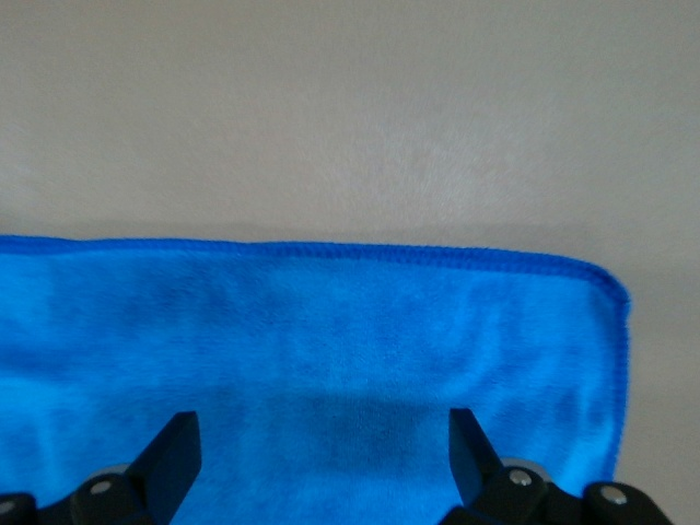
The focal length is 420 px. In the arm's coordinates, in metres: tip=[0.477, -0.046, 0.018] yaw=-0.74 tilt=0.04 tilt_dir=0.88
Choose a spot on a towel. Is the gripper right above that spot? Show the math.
Towel: at (318, 349)
Where the gripper would land: (327, 402)
Offset right in the picture ≈ -0.002 m
Offset up in the picture ≈ 0.023 m
Picture right, in the arm's axes = (cos(yaw), sin(yaw)) = (cos(-0.74), sin(-0.74)) = (0.738, -0.674)
Picture up, in the arm's axes = (-sin(yaw), cos(yaw)) = (0.674, 0.738)
Move = offset right * picture right + offset up * picture up = -0.002 * (0.738, -0.674) + 0.023 * (0.674, 0.738) = (0.014, 0.018) m
Target = tip + move = (0.477, -0.046) + (0.014, 0.018) = (0.491, -0.028) m
Length of the move = sqrt(0.014^2 + 0.018^2) = 0.023 m
Lined up (within 0.02 m)? 0.023 >= 0.02, so no
